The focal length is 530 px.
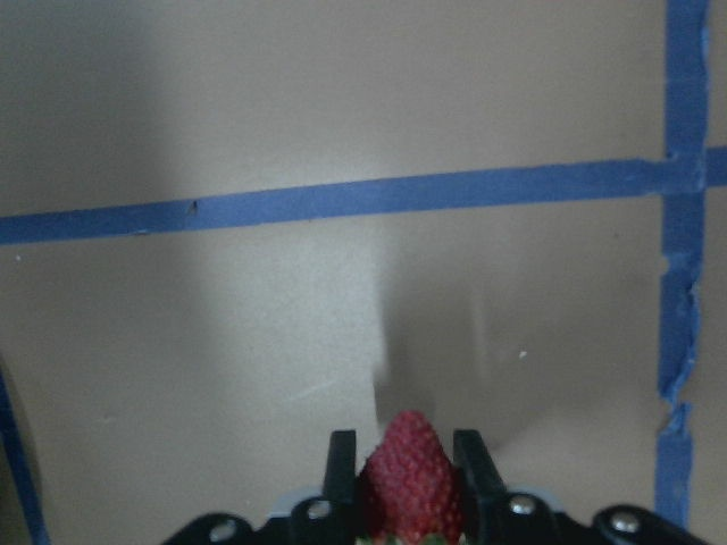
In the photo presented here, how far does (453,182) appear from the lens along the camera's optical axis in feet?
0.478

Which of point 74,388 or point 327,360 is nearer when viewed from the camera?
point 327,360

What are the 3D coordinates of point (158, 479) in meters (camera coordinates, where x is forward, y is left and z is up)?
(0.195, 0.077, -0.076)

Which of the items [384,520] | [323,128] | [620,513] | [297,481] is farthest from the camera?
[297,481]

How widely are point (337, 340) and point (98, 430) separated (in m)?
0.104

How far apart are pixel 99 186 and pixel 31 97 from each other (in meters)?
0.036

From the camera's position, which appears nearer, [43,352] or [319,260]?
[319,260]

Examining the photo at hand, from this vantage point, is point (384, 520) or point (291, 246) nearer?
point (384, 520)

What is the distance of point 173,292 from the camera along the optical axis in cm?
17.5

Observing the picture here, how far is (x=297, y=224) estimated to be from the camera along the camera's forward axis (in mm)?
159

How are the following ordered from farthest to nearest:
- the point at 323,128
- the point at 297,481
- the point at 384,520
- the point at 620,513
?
the point at 297,481 > the point at 323,128 > the point at 384,520 > the point at 620,513

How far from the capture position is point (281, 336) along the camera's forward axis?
0.556 ft

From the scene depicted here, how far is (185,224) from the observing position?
0.551 feet

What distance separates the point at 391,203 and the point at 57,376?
14.2 centimetres

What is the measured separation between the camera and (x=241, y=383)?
6.98 inches

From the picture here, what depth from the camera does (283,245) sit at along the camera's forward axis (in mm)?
162

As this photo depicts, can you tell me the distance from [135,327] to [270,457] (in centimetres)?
6.5

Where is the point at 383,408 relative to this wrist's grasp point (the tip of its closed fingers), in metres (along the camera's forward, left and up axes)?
(0.007, 0.006, 0.015)

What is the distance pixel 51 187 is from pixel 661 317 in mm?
193

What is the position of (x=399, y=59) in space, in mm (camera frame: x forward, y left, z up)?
(141, -9, 58)

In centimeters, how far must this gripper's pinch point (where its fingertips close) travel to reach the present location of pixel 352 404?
2.4

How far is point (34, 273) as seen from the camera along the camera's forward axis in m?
0.186

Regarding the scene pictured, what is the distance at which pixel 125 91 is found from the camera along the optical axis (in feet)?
0.531

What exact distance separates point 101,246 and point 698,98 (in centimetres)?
18.0

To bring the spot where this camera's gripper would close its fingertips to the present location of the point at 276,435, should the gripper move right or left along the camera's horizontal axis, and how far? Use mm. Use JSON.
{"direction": "left", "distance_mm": 42}

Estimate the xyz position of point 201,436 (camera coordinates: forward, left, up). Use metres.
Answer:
(0.186, 0.058, -0.057)

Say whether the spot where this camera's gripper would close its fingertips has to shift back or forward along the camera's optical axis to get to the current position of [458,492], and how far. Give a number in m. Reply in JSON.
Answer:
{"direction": "back", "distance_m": 0.026}
